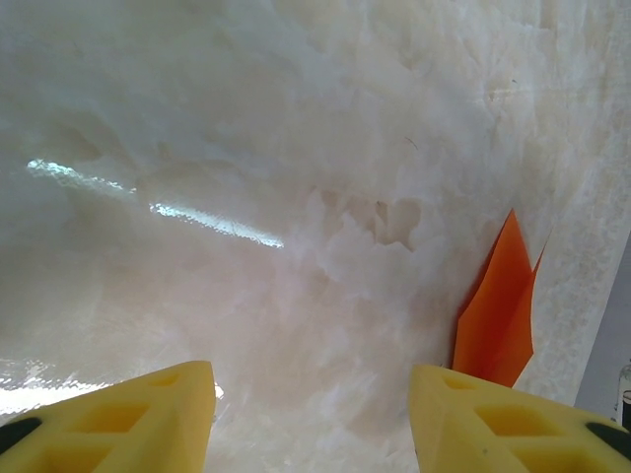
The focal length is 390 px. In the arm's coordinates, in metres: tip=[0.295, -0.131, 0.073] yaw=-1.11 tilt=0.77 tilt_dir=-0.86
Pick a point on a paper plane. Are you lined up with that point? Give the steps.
Paper plane: pixel (498, 315)
Spot straight below the gripper: (193, 300)
Gap right in the image ~ 0.243 m
Gap up in the image ~ -0.082 m
Image right, in the arm's axes = (cos(yaw), sin(yaw)) = (cos(-1.11), sin(-1.11)) = (0.445, -0.896)
Image up, in the arm's axes = (-sin(yaw), cos(yaw)) = (0.896, 0.445)
Move = gap right * image right + gap up * image up = 0.243 * (0.445, -0.896) + (-0.082) * (0.896, 0.445) = (0.035, -0.254) m
Target = tip + move = (0.295, -0.131) + (0.035, -0.254) = (0.330, -0.385) m
Distance to move = sqrt(0.035**2 + (-0.254)**2) = 0.256 m
Lined up (within 0.02 m)? 0.256 >= 0.02, so no
